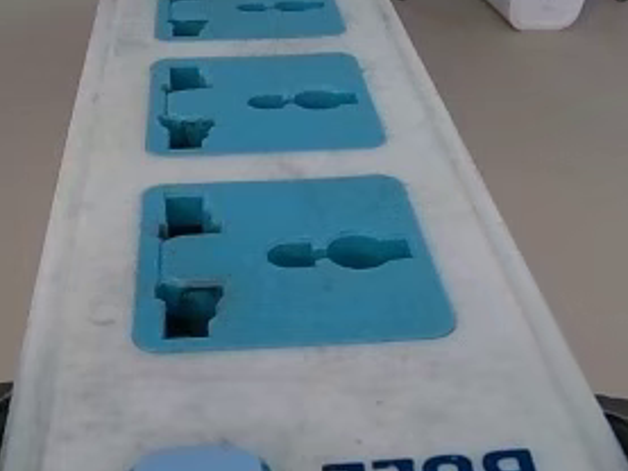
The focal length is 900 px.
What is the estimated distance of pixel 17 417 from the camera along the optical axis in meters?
0.076

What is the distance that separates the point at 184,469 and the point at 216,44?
0.305ft

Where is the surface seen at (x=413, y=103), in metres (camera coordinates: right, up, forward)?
(0.014, 0.018, 0.131)

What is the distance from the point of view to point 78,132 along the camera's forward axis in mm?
123

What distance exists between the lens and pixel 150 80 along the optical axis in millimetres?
135

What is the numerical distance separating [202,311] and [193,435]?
20 millimetres

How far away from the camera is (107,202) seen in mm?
107

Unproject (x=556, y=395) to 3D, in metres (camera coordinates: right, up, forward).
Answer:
(0.021, -0.014, 0.081)

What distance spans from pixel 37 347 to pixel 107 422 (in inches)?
0.55

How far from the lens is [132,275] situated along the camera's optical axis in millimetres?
94

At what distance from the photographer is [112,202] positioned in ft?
0.352

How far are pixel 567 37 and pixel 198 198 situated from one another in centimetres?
20.5

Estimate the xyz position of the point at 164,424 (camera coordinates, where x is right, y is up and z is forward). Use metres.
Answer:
(-0.013, -0.016, 0.075)

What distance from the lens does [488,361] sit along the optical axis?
0.277ft

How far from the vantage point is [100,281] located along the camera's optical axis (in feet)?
0.306

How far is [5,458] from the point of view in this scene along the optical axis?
0.073 meters

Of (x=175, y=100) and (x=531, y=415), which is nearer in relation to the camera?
(x=531, y=415)

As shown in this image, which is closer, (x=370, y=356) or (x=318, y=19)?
(x=370, y=356)
